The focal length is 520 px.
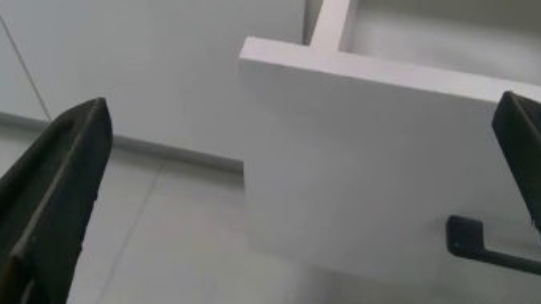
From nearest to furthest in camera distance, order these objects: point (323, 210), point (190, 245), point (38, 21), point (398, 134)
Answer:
1. point (398, 134)
2. point (323, 210)
3. point (38, 21)
4. point (190, 245)

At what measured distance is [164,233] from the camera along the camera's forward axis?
82.5 centimetres

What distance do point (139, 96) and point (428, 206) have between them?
49.3cm

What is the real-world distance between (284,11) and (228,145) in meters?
0.265

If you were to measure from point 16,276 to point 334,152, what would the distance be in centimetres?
24.6

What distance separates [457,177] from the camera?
12.10 inches

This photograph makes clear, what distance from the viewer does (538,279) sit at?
36.6 centimetres

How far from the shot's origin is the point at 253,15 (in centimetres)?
56.8

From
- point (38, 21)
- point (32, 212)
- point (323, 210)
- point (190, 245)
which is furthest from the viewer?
point (190, 245)

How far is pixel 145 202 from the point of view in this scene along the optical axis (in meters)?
0.855

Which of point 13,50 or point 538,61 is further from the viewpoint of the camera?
point 13,50

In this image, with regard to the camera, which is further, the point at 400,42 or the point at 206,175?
the point at 206,175

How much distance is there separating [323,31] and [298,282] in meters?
0.512

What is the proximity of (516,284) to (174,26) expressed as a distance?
1.434ft

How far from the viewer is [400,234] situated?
367 millimetres

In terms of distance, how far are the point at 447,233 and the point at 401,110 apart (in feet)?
0.338

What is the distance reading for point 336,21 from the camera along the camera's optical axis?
1.139 feet

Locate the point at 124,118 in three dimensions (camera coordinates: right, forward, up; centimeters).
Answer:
(-21.6, 77.8, 5.0)

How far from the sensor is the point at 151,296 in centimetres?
76.9

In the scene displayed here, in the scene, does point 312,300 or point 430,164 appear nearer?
point 430,164

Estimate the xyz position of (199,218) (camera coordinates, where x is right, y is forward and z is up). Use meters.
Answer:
(-0.113, 0.839, -0.104)

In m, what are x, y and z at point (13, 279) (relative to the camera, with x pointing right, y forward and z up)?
(-0.039, 0.080, -0.019)

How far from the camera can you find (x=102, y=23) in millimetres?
630
